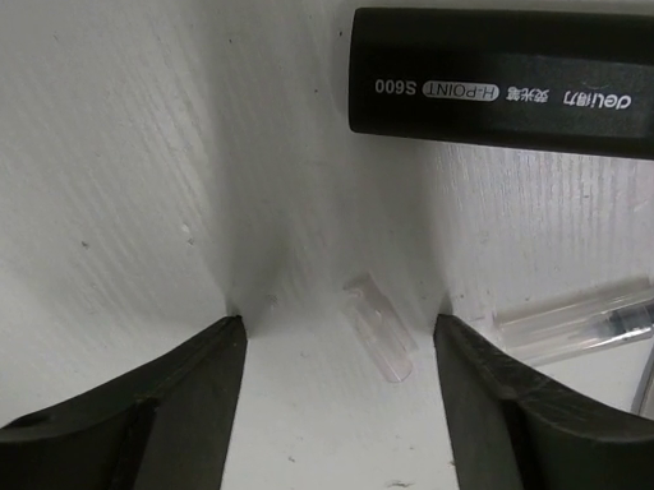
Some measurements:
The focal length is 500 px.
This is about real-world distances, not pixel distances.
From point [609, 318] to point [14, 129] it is 16 cm.
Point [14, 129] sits 12 cm from the camera.
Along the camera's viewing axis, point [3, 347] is 16 cm out.
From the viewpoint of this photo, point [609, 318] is 14 cm away.
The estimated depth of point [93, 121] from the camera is 11 cm.
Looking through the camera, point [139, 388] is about 9 cm away.
